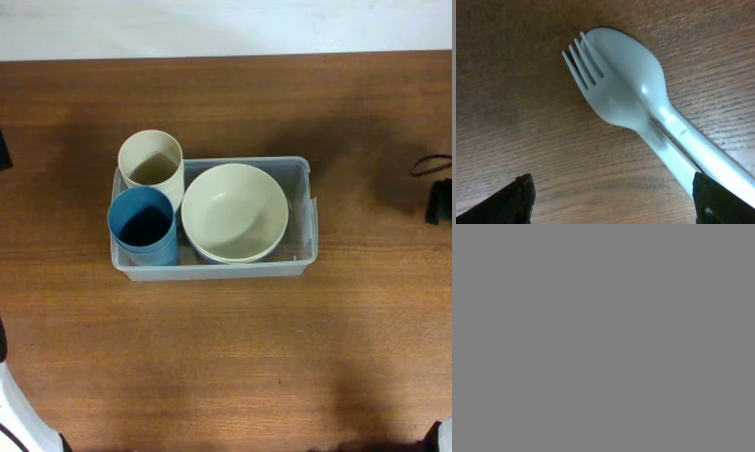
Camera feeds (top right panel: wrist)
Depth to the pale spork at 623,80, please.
~0.107 metres

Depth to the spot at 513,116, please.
~0.119 metres

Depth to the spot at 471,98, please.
~0.117 metres

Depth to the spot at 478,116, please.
~0.120 metres

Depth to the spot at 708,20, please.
~0.100 metres

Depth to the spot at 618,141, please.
~0.122 metres

